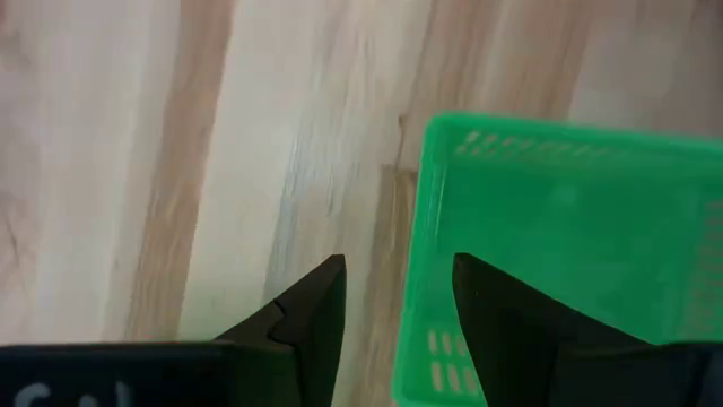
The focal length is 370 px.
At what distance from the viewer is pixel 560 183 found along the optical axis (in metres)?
0.19

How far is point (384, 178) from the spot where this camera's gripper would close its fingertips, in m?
0.09

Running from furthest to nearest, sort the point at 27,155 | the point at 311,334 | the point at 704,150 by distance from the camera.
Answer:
the point at 27,155, the point at 704,150, the point at 311,334

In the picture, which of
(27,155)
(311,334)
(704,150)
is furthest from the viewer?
(27,155)

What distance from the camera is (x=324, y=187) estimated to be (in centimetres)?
19.8

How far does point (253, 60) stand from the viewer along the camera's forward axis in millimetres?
194

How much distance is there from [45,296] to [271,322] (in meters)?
0.23

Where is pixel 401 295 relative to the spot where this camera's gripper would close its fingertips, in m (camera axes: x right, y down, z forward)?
(0.010, 0.029, 0.090)

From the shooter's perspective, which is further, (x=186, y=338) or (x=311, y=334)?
(x=186, y=338)

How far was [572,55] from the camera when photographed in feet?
0.59

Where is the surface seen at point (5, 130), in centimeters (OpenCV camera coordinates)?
(-20.6, -4.4, 20.8)

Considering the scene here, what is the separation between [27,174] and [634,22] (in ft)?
1.11

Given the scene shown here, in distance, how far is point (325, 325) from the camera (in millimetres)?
75

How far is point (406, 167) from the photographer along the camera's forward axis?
0.19 m

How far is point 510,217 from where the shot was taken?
190 mm

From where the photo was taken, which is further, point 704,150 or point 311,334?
point 704,150

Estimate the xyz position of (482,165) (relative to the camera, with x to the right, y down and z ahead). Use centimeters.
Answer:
(6.1, -2.1, 18.8)

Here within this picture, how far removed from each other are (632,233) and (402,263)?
119 millimetres

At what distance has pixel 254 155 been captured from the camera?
0.653 feet

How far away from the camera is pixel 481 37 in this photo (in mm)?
184

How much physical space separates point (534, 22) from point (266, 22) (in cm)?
13.8

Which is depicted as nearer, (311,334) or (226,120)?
(311,334)

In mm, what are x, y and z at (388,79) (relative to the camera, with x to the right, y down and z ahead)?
(12, -66, 190)

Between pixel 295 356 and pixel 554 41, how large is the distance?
195 millimetres

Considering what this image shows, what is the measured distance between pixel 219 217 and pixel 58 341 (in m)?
0.13

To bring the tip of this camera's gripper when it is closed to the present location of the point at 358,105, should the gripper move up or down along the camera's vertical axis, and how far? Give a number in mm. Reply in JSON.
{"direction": "up", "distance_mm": 72}

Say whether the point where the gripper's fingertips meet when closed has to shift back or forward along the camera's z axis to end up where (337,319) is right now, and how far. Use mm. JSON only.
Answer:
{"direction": "back", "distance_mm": 22}
